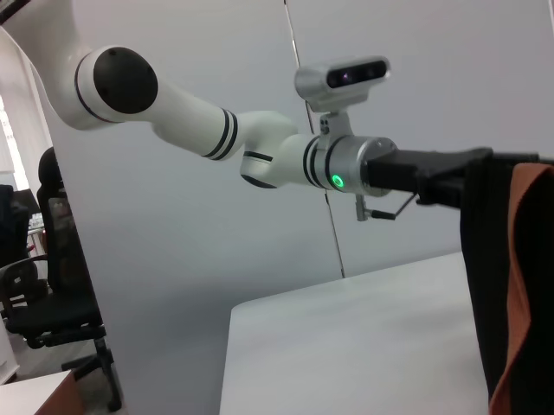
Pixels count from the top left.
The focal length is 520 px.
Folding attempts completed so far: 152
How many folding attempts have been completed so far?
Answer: 152 attempts
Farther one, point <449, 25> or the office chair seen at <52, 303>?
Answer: The office chair seen at <52, 303>.
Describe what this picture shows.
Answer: A white robot arm with a camera mounted near its end holds dark cloth with an orange strip beside a white table, with an office chair off to the left.
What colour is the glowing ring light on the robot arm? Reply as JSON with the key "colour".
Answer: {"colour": "green"}
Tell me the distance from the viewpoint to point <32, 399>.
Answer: About 1.265 m.
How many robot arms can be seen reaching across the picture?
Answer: One robot arm
